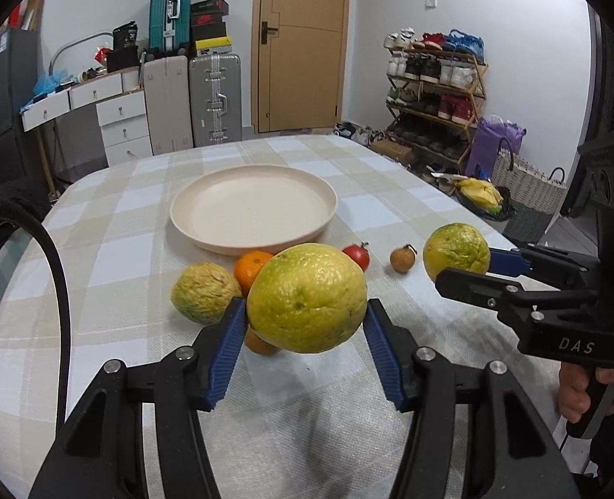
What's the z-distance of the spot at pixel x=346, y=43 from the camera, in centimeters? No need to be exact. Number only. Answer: 201
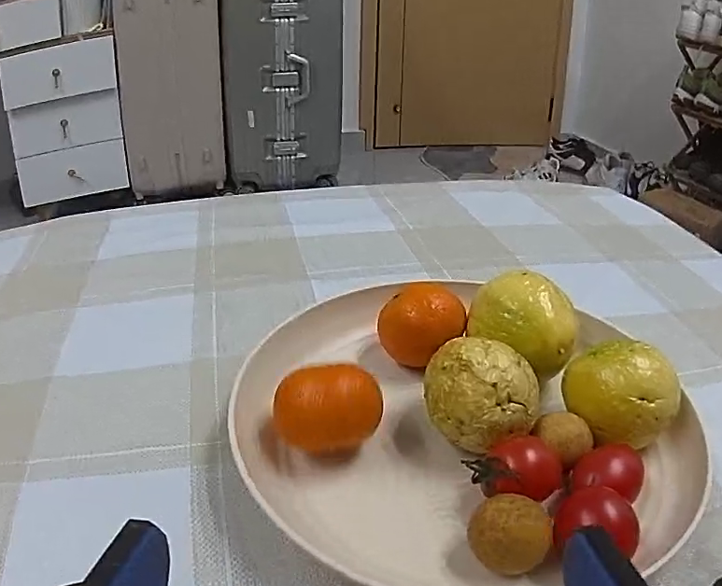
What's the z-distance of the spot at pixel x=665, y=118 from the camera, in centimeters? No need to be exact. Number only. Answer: 197
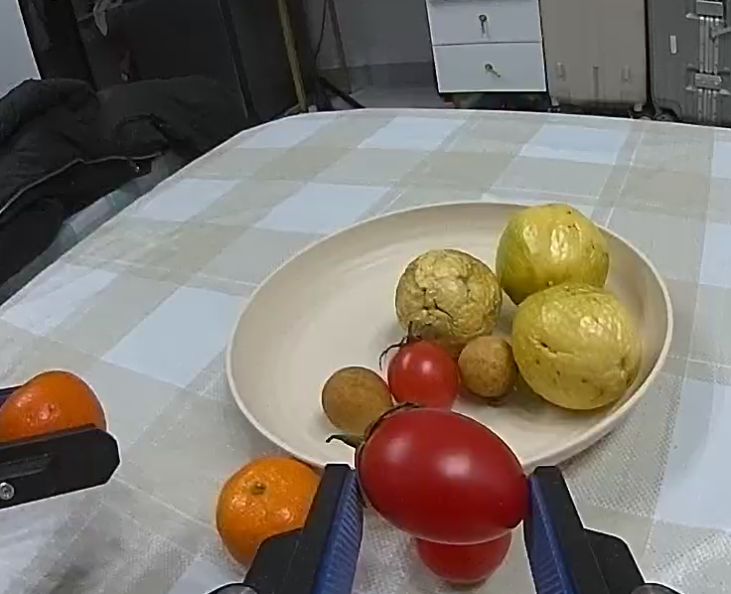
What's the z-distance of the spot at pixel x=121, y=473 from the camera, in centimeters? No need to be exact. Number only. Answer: 26
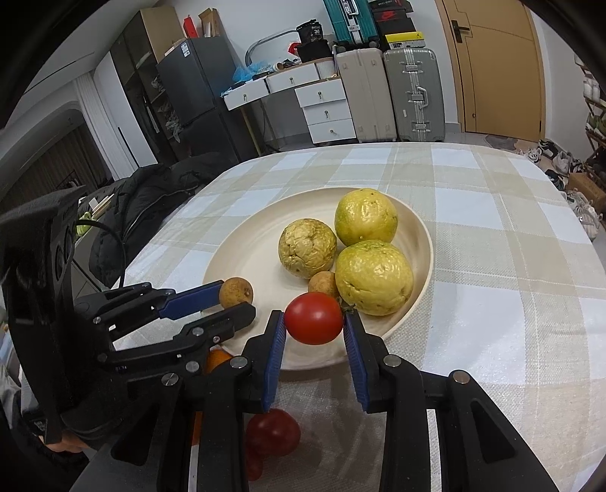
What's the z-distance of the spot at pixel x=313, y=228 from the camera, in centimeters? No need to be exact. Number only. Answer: 17
